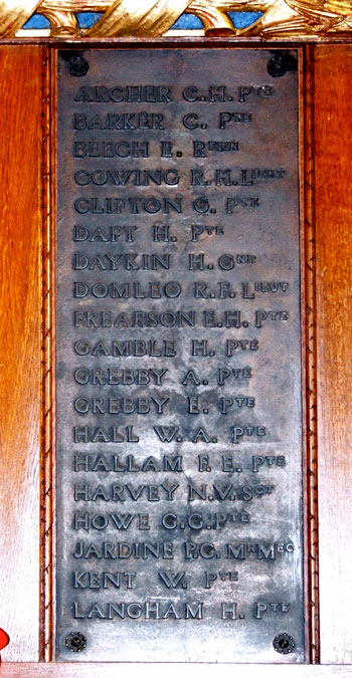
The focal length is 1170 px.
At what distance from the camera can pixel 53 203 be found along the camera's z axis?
176 inches

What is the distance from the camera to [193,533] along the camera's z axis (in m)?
4.34

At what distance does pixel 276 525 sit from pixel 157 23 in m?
1.95

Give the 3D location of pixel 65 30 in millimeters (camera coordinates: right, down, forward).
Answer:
(-422, -1183, 4477)

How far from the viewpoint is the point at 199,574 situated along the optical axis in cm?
432

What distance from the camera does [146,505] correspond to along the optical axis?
4355 millimetres

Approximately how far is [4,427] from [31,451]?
0.14 m

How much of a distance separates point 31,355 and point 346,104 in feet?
5.07

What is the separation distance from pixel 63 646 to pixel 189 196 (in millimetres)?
1752

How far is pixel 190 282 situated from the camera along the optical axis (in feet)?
14.6

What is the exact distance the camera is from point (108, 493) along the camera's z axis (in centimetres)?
436

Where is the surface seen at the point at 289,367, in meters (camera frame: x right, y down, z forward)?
(0.43, 0.11, 4.39)

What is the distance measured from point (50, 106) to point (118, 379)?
3.57ft

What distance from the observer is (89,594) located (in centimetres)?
432

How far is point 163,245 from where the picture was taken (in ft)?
14.6

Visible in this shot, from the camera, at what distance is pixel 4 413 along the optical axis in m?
4.39

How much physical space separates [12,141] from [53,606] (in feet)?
5.80

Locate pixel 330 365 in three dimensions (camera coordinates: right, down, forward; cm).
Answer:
(58, 10, 440)
